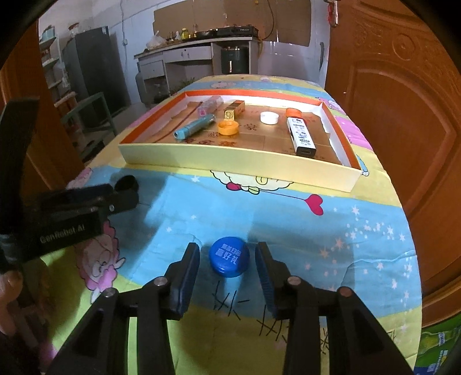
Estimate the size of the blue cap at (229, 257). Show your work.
Real size ≈ 2.9 cm
Edge pixels: (209, 257), (249, 257)
Size in pixels = 249 - 209 = 40 px
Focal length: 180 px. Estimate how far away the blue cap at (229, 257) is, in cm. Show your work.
Distance = focal length · real size / size in pixels = 180 · 2.9 / 40 = 13.1 cm
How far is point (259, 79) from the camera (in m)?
0.52
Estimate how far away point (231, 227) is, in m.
0.15
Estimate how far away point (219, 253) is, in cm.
12.2
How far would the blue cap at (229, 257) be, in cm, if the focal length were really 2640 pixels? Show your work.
Distance = focal length · real size / size in pixels = 2640 · 2.9 / 40 = 191.4 cm
